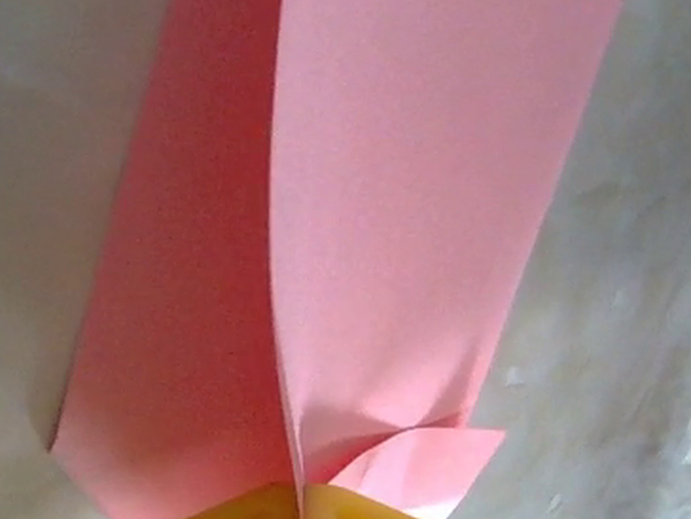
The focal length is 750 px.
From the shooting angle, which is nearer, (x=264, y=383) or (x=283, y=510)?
(x=283, y=510)

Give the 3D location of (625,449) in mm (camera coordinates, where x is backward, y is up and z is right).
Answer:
(-279, -69, 102)

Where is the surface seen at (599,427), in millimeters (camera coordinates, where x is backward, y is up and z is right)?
(-245, -54, 81)

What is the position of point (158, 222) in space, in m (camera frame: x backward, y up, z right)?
(-0.086, 0.004, -0.022)

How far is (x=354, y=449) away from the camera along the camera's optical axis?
133mm

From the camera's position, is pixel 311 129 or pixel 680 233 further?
pixel 680 233

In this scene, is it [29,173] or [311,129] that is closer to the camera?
[29,173]

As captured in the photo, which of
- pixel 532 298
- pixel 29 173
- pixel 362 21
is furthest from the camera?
pixel 532 298

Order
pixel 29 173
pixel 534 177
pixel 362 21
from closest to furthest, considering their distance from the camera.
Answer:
pixel 29 173
pixel 362 21
pixel 534 177

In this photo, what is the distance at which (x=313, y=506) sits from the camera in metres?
0.083

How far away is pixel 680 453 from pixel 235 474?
11.81 inches

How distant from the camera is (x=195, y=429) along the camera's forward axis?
102mm

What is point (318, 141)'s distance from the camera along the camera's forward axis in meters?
0.100

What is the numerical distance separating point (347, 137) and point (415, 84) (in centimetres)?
1.5

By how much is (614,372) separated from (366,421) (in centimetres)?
13.0

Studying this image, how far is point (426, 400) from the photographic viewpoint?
147 millimetres

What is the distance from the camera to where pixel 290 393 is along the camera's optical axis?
0.114 m

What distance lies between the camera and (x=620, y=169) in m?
0.180

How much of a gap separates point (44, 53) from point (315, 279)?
0.170 ft

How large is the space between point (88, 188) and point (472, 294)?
8.7 cm

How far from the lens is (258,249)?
99 millimetres

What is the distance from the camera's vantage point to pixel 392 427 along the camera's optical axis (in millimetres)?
140

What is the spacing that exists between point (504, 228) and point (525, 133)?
0.75 inches
